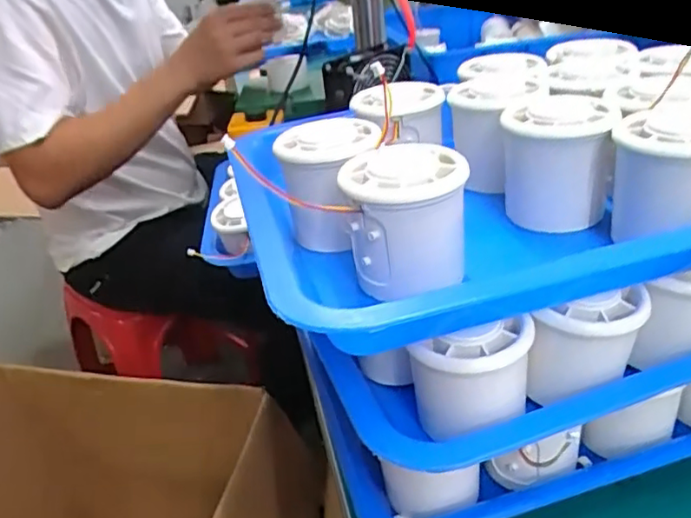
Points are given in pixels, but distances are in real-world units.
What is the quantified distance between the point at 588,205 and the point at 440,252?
9.1 cm

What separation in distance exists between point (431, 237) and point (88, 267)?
911mm

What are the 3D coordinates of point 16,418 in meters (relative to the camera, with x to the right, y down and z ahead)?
(-0.529, 0.256, 0.988)

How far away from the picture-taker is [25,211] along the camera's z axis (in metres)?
1.43

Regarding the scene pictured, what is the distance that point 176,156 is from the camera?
1.03 metres

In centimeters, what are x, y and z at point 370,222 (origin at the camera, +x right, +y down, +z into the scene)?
(1.1, -1.6, 26.7)

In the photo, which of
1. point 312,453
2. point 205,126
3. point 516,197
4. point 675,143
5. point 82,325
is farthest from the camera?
point 205,126

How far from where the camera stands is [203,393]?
90.7 centimetres

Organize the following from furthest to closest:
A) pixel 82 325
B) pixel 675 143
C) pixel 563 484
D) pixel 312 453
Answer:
pixel 82 325
pixel 312 453
pixel 563 484
pixel 675 143

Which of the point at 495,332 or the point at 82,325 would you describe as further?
the point at 82,325

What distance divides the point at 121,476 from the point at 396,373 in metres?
0.83

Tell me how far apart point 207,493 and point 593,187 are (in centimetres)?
84.2

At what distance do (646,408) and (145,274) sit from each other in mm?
861

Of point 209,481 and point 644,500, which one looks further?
point 209,481

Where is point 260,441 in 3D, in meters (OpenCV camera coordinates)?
(-0.121, 0.261, 0.879)

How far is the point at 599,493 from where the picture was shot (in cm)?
32.7

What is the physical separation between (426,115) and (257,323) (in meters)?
0.74

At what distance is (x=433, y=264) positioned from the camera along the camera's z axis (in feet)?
0.95

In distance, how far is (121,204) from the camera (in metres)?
1.00

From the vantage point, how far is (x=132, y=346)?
1.19 metres

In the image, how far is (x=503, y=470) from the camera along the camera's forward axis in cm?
33.2

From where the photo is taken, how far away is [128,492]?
1004 mm

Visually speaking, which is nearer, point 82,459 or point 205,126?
point 82,459
